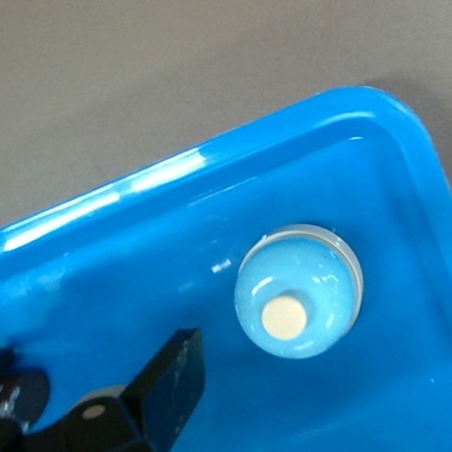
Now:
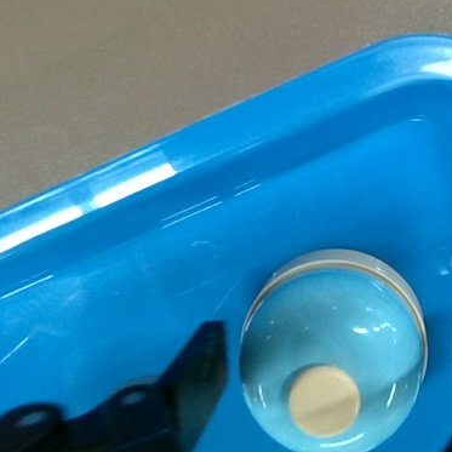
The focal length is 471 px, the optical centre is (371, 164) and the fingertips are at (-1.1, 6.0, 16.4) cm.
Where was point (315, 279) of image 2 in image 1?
[287, 243]
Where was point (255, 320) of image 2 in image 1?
[246, 268]
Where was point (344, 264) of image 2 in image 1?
[307, 234]
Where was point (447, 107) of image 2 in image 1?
[376, 132]
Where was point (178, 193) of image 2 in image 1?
[196, 184]
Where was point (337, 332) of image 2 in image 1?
[297, 278]
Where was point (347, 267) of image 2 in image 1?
[308, 236]
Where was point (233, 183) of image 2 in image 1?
[234, 177]
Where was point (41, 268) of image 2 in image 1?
[102, 231]
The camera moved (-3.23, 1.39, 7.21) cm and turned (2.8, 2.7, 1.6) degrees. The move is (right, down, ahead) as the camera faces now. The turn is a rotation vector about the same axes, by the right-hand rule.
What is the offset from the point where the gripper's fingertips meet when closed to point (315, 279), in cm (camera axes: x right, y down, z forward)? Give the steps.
Same point in image 1: (287, 243)
Lens distortion: small
Without the rotation = (287, 243) rotated by (-2.8, -2.7, -1.6) degrees = (266, 270)
Parallax in x = 266 − 315 = -49 px
Pixels from centre = 266 − 371 = -105 px
Depth = (focal length × move right − pixels from centre × move ahead) ÷ parallax = (471 × (-3.23) − (-105) × 7.21) ÷ (-49) = (-1521.33 − (-757.05)) ÷ (-49) = -764.28 ÷ (-49) = 15.6 cm
Right of the camera = (x − centre x) × depth ÷ focal length = (315 − 371) × 15.6 ÷ 471 = -1.9 cm
Down from the camera = (y − centre y) × depth ÷ focal length = (279 − 164) × 15.6 ÷ 471 = 3.8 cm
From the fingertips = (right, down, depth) − fingertips = (-1.9, 3.8, 15.6) − (-1.1, 6.0, 16.4) = (-0.8, -2.2, -0.8) cm
Is that point where the fingertips would close? no
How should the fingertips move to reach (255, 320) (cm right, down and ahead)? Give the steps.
Same point in image 1: (246, 268)
Lens distortion: small
Without the rotation = (246, 268) rotated by (-2.8, -2.7, -1.6) degrees = (224, 298)
Parallax in x = 224 − 255 = -31 px
Pixels from centre = 224 − 371 = -147 px
Depth = (focal length × move right − pixels from centre × move ahead) ÷ parallax = (471 × (-3.23) − (-147) × 7.21) ÷ (-31) = (-1521.33 − (-1059.87)) ÷ (-31) = -461.46 ÷ (-31) = 14.9 cm
Right of the camera = (x − centre x) × depth ÷ focal length = (255 − 371) × 14.9 ÷ 471 = -3.7 cm
Down from the camera = (y − centre y) × depth ÷ focal length = (320 − 164) × 14.9 ÷ 471 = 4.9 cm
From the fingertips = (right, down, depth) − fingertips = (-3.7, 4.9, 14.9) − (-1.1, 6.0, 16.4) = (-2.6, -1.1, -1.5) cm
Is that point where the fingertips would close? maybe
